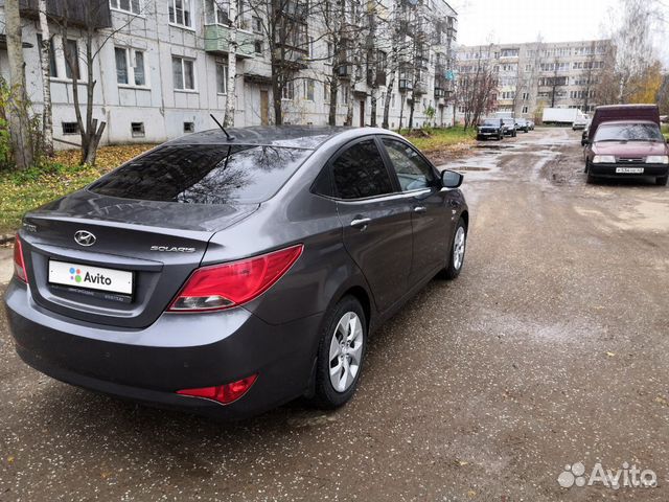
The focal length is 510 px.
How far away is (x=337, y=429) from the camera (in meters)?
2.83

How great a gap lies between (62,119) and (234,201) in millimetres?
19259

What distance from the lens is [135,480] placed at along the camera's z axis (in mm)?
2416

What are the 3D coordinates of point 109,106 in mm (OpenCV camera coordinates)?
(-8957, -5757, 20328)

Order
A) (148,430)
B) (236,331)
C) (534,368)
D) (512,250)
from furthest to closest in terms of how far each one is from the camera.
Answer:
(512,250) > (534,368) > (148,430) > (236,331)

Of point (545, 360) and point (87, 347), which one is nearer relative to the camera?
point (87, 347)

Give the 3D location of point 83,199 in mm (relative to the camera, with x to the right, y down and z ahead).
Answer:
(-1419, -292, 2885)

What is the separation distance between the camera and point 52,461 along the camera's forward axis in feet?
8.36

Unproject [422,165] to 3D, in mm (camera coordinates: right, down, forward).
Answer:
(788, -760, 4559)

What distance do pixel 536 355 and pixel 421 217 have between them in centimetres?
134

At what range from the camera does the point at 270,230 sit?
2441 mm

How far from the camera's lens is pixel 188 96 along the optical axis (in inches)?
953

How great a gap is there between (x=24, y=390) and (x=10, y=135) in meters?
9.86

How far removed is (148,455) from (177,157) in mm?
1806

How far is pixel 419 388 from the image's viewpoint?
326 centimetres

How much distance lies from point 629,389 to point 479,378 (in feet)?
3.05

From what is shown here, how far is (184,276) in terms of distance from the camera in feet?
7.31

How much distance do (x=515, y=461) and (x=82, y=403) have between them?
2.49m

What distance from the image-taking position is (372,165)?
143 inches

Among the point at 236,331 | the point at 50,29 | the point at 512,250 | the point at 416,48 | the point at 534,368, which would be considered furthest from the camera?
the point at 416,48

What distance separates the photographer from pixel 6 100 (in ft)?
35.0

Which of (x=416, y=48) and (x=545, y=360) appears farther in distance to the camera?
(x=416, y=48)

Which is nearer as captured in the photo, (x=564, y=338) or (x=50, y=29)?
(x=564, y=338)
